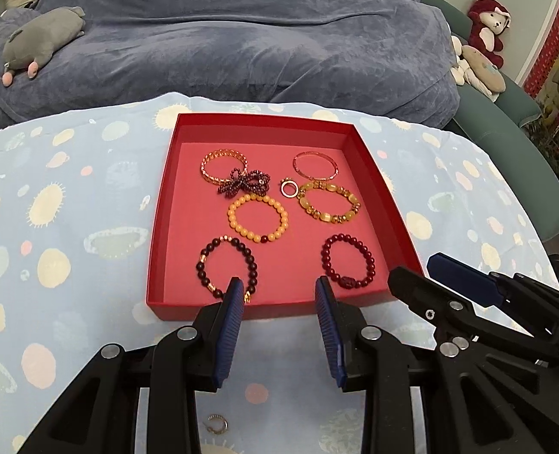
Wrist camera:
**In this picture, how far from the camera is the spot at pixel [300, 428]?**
17.5 centimetres

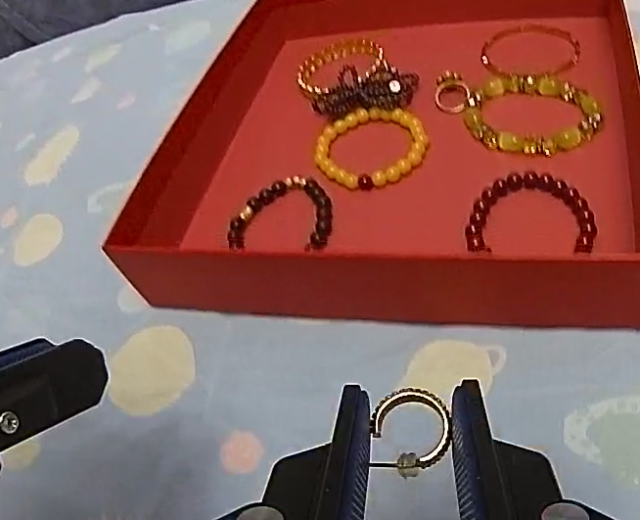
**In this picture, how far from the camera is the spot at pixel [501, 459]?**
9.4 centimetres

